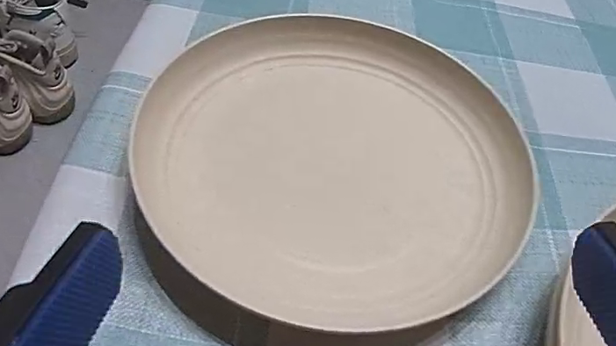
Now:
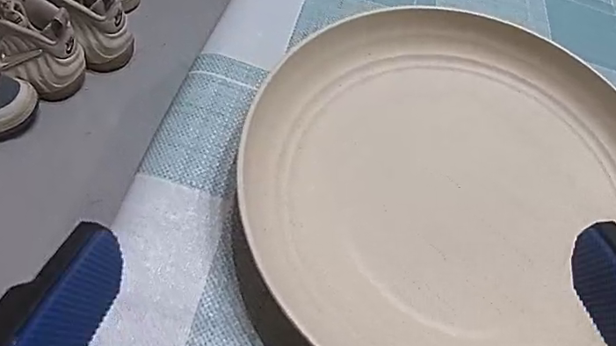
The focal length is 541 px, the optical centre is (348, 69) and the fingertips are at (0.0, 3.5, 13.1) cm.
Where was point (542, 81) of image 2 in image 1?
[398, 66]
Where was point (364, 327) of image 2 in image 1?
[238, 265]
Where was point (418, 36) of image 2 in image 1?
[283, 40]
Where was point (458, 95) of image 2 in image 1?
[321, 85]
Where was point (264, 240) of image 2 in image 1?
[154, 206]
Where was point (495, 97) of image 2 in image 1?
[355, 83]
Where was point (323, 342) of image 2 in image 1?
[207, 276]
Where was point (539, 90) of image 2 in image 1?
[396, 74]
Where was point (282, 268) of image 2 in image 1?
[171, 226]
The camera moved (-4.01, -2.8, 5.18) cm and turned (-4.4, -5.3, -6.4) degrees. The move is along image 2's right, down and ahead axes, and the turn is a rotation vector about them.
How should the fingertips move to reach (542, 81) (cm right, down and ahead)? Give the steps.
In image 1: (398, 66)
Lens distortion: too large to triangulate
Depth by eye ≈ 26.8 cm
Right of the camera ≈ 10.1 cm
Down from the camera ≈ 0.6 cm
Offset = (right, down, depth) − fingertips = (10.1, 0.6, 26.8) − (0.0, 3.5, 13.1) = (10.1, -2.9, 13.7) cm
Between the fingers? no
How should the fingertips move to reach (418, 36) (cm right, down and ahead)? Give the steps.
In image 1: (283, 40)
Lens distortion: small
Without the rotation = (283, 40) rotated by (4.4, 5.3, 6.4) degrees = (339, -6)
Disparity in x = 339 − 418 = -79 px
Pixels from centre = 339 − 348 = -9 px
Depth = (focal length × move right − pixels from centre × move ahead) / disparity = (541 × (-4.01) − (-9) × 5.18) / (-79) = (-2169.41 − (-46.62)) / (-79) = -2122.79 / (-79) = 26.9 cm
Right of the camera = (x − centre x) × depth / focal length = (418 − 348) × 26.9 / 541 = 3.5 cm
Down from the camera = (y − centre y) × depth / focal length = (36 − 69) × 26.9 / 541 = -1.6 cm
Offset = (right, down, depth) − fingertips = (3.5, -1.6, 26.9) − (0.0, 3.5, 13.1) = (3.5, -5.1, 13.8) cm
Between the fingers? no
